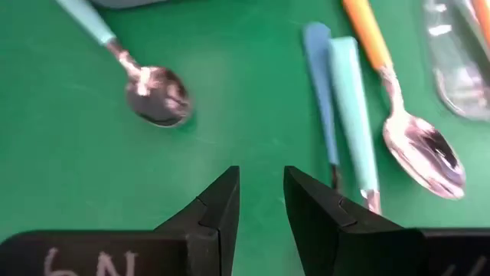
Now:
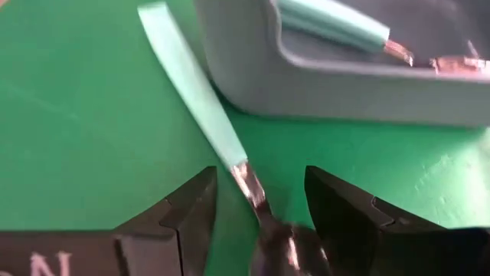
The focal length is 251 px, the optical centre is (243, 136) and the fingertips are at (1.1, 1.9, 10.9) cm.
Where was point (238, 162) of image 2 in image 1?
[109, 39]
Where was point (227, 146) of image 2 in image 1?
[97, 28]
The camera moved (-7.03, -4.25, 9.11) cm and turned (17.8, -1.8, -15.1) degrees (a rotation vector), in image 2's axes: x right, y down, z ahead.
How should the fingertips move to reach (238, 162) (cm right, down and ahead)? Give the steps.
Same point in image 1: (109, 39)
Lens distortion: small
Corrected for the turn = (109, 39) rotated by (-17.8, 1.8, 15.1) degrees = (147, 94)
Parallax in x = 147 - 238 = -91 px
Pixels from centre = 147 - 243 = -96 px
Depth = (focal length * move right - pixels from centre * move ahead) / parallax = (251 * (-7.03) - (-96) * 9.11) / (-91) = (-1764.53 - (-874.56)) / (-91) = -889.97 / (-91) = 9.8 cm
Right of the camera = (x - centre x) * depth / focal length = (238 - 243) * 9.8 / 251 = -0.2 cm
Down from the camera = (y - centre y) * depth / focal length = (162 - 136) * 9.8 / 251 = 1.0 cm
Offset = (right, down, depth) - fingertips = (-0.2, 1.0, 9.8) - (1.1, 1.9, 10.9) = (-1.3, -0.9, -1.1) cm
If I closed now, would that point be between the fingertips? maybe
